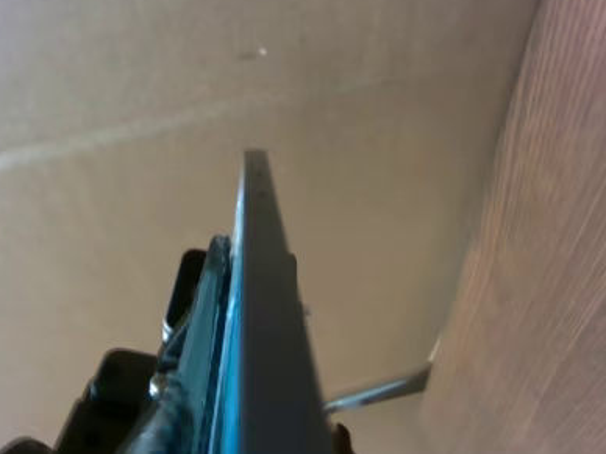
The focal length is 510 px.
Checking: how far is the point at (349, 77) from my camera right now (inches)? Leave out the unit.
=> 16.0
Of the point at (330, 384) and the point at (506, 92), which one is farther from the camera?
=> point at (330, 384)
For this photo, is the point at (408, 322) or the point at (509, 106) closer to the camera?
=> point at (509, 106)
